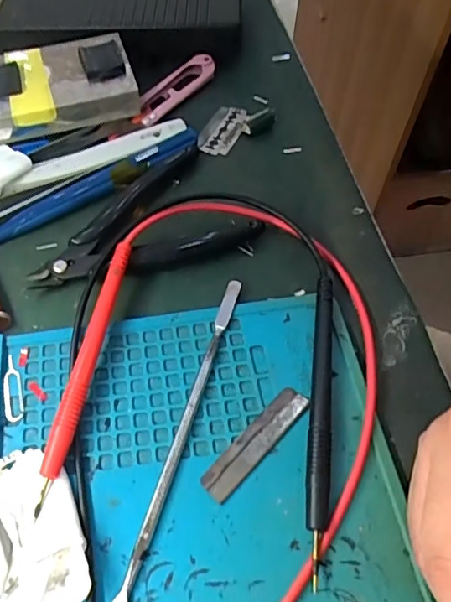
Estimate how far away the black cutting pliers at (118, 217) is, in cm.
28.5
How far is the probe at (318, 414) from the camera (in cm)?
22.2
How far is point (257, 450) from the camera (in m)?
0.22
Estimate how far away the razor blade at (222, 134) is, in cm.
33.0
